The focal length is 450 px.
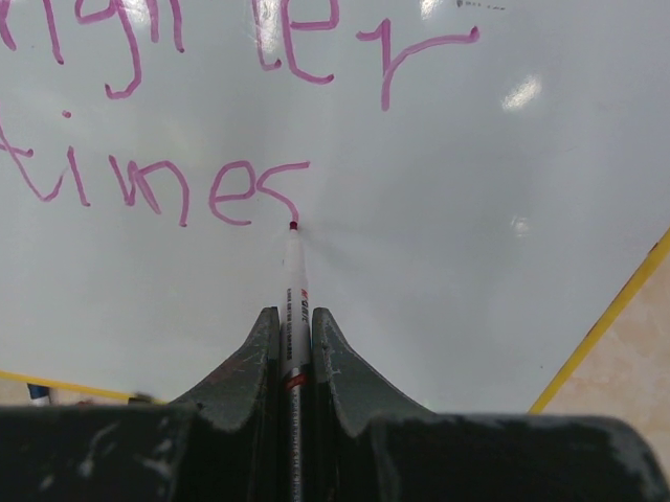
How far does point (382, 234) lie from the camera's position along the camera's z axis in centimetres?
19.5

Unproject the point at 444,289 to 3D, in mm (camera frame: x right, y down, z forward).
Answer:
(50, 18, 211)

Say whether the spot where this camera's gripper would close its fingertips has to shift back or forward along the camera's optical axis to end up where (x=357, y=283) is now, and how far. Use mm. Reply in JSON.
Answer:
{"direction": "forward", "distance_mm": 65}

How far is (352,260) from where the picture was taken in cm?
20.5

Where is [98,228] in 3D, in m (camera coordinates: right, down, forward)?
(-0.109, -0.010, 0.204)

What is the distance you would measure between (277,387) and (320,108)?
113 mm

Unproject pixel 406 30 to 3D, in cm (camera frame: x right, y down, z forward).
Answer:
(2.3, -7.1, 14.6)

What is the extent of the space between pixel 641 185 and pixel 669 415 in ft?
0.80

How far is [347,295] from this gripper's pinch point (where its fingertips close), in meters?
0.07

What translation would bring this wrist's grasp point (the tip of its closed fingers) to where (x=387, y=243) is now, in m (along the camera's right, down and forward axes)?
(0.034, -0.025, 0.049)

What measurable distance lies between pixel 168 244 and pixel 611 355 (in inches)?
12.17

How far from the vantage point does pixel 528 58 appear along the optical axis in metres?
0.15

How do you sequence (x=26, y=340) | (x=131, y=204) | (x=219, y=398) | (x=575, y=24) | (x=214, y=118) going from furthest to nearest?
1. (x=26, y=340)
2. (x=131, y=204)
3. (x=214, y=118)
4. (x=575, y=24)
5. (x=219, y=398)

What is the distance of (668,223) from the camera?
17.9 centimetres

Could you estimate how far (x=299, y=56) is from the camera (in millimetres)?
153

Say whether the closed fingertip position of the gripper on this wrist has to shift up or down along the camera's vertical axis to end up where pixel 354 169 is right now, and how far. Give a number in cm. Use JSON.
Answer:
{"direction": "up", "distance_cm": 5.3}

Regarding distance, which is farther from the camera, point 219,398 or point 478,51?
point 478,51

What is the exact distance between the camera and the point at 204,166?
7.13 inches

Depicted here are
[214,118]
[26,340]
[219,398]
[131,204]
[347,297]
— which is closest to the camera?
[219,398]

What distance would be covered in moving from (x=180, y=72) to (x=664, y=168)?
17.6 cm

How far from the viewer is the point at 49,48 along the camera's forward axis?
156 mm

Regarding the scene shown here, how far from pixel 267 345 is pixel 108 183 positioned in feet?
0.43

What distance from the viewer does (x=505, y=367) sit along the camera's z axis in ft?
0.80

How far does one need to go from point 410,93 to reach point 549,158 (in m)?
0.06

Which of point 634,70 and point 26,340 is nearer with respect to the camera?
point 634,70

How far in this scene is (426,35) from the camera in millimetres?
146

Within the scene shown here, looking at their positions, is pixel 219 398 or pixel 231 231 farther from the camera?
pixel 231 231
